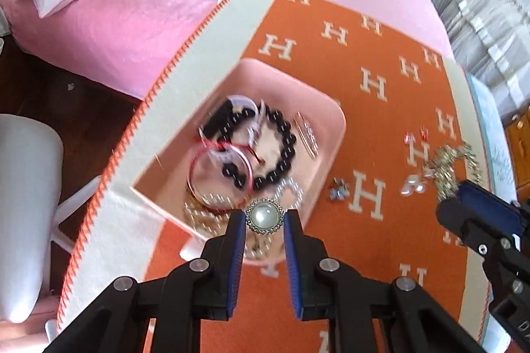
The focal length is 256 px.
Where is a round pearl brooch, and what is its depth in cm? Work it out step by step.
Position in the image: (264, 215)
Opposite edges: (264, 198), (264, 235)
Apparent span = 235 − 198 = 37 px
Actual span ≈ 1.9 cm
Distance = focal length × actual span / apparent span = 256 × 1.9 / 37 = 13.1 cm
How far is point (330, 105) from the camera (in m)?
0.255
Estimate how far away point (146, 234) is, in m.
0.206
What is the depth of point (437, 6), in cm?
158.0
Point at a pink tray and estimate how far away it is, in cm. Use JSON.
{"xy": [330, 119], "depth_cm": 26.3}
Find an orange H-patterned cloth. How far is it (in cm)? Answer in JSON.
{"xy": [380, 62], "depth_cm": 37.2}
